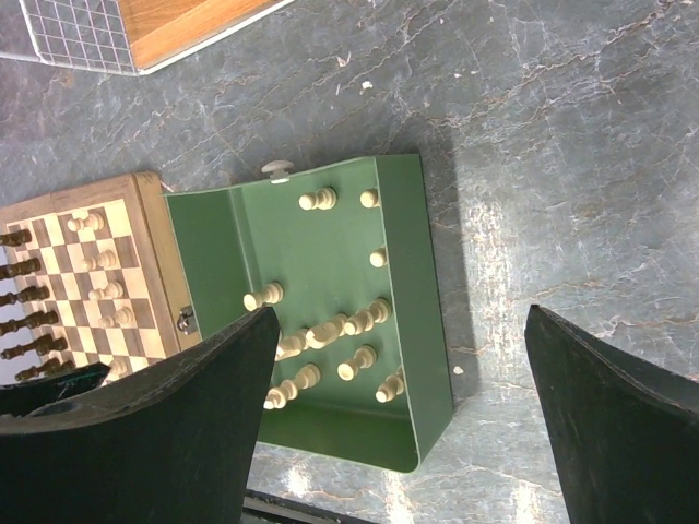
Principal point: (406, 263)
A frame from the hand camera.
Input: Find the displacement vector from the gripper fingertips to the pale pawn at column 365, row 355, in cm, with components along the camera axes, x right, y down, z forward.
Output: -2.9, 5.2, 20.5
